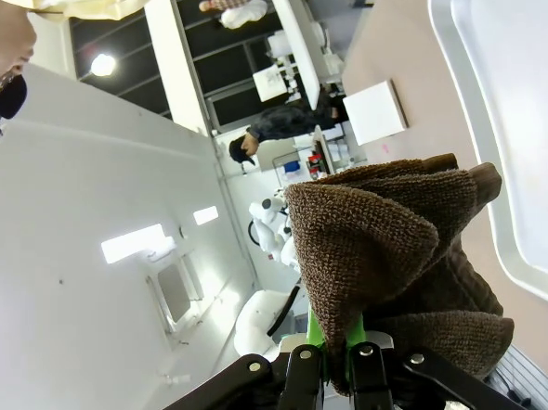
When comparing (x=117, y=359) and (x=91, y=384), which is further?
(x=117, y=359)

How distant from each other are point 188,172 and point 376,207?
4.675 meters

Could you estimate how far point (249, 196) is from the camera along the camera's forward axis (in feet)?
20.291

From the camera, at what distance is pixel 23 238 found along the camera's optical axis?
1.584 meters

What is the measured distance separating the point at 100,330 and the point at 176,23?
6217 mm

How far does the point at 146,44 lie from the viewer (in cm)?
589.0

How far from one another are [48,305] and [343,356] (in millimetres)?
2084

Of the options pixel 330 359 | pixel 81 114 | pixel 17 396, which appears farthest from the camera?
pixel 81 114

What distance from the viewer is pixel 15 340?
4.184 feet

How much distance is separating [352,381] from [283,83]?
5.112m

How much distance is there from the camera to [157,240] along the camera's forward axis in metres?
3.167

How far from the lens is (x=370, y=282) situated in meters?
0.110

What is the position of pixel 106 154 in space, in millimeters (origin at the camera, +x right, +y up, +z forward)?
(-1480, 458, 2735)

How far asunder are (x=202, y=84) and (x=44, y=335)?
19.373 feet

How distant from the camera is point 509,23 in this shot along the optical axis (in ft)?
0.752

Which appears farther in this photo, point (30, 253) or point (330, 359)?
point (30, 253)

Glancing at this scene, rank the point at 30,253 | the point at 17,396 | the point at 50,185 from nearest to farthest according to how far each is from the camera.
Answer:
the point at 17,396 → the point at 30,253 → the point at 50,185

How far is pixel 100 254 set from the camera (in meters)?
2.273

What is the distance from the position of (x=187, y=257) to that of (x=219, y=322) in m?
0.934

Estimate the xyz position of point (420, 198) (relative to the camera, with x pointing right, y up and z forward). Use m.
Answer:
(0.053, 0.003, 0.116)

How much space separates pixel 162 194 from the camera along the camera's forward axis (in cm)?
361.2

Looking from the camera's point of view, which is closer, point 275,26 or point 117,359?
point 117,359

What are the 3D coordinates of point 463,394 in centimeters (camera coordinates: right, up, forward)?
(5.2, -5.1, 7.1)
